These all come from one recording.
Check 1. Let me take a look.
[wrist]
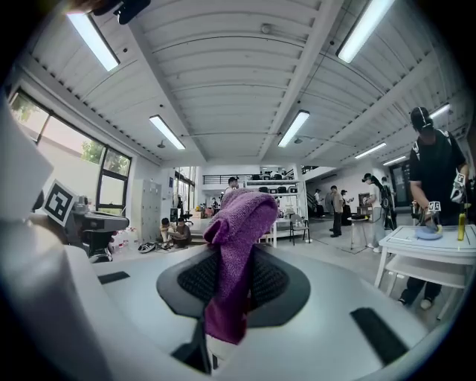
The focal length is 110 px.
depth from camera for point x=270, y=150 3.50 m
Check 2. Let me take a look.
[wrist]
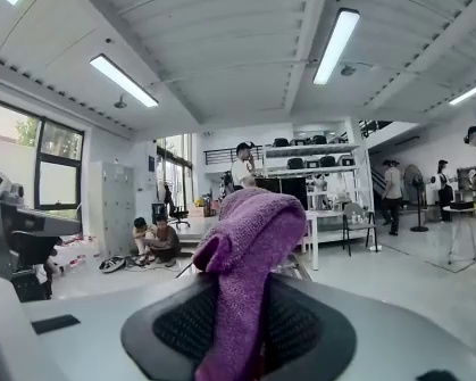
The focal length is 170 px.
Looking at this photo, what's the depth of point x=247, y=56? 1.97 m
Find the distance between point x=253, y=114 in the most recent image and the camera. 3.55 m
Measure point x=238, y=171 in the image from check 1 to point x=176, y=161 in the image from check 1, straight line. 2.55 m
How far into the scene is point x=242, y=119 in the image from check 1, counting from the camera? 2.17 m
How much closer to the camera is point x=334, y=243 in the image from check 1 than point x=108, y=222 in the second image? 0.58 m
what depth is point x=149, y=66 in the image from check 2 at 1.77 m
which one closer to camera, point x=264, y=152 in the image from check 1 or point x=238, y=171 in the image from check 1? point x=264, y=152 in the image from check 1
